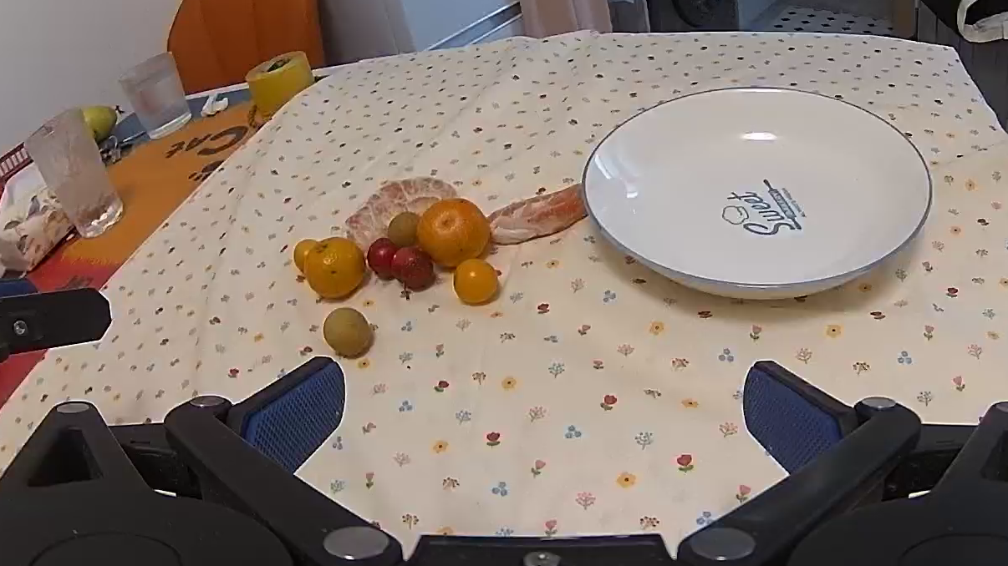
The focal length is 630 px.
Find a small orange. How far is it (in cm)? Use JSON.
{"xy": [450, 230], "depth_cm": 36.9}
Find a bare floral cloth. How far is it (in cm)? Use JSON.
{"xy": [581, 403], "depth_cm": 28.0}
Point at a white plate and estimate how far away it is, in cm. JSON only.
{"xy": [739, 193], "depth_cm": 38.2}
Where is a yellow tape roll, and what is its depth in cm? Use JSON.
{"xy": [283, 76], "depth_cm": 67.4}
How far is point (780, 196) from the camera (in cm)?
37.2
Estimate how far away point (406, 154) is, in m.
0.523
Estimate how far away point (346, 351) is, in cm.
33.0
